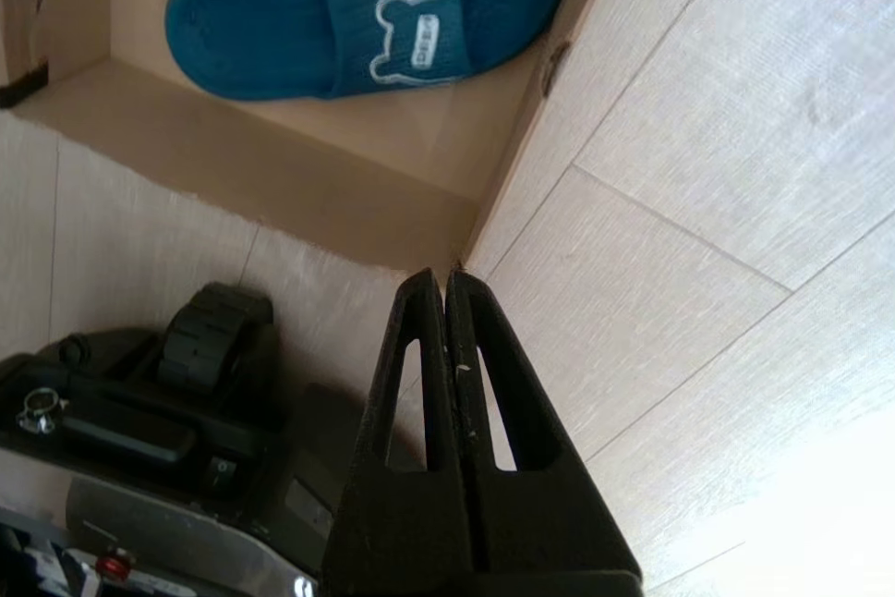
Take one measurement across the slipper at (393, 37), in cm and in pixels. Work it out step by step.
Real size ≈ 25.4 cm
Endpoints: (167, 37), (535, 37)
Apparent size = 535 − 167 = 368 px
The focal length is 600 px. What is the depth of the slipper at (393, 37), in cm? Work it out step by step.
Distance = focal length × real size ÷ apparent size = 600 × 25.4 ÷ 368 = 41.4 cm
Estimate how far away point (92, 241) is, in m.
0.623
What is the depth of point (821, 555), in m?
0.609
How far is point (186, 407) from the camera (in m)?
0.453
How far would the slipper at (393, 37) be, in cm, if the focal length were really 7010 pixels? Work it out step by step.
Distance = focal length × real size ÷ apparent size = 7010 × 25.4 ÷ 368 = 483.8 cm
